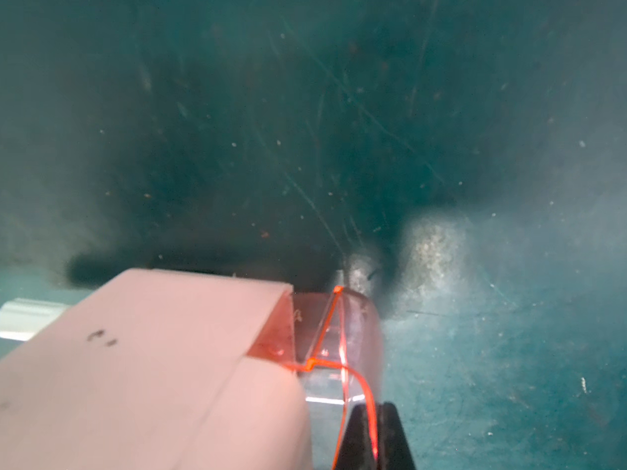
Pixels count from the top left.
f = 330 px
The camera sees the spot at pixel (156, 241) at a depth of 11.5 cm.
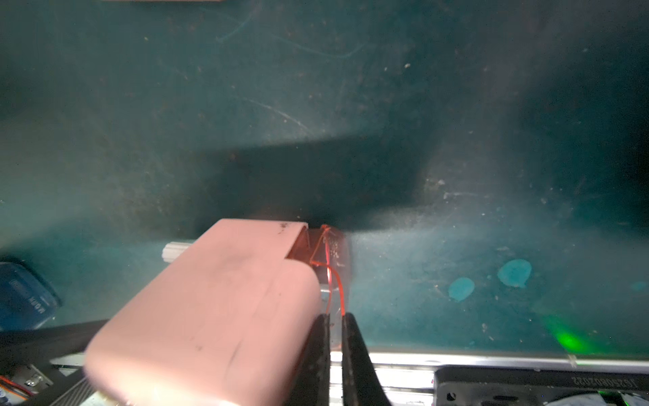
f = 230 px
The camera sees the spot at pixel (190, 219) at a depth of 14.3 cm.
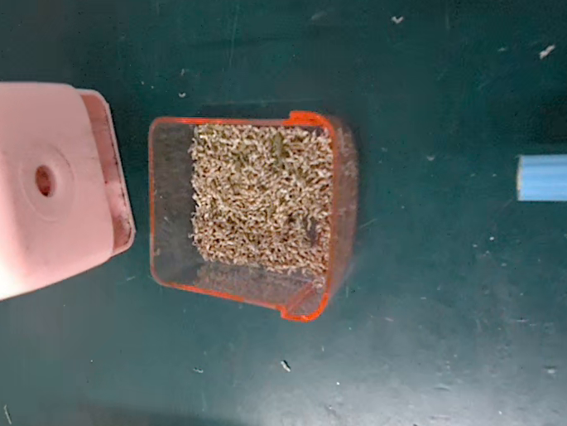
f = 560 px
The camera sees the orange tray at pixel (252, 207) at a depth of 18.8 cm.
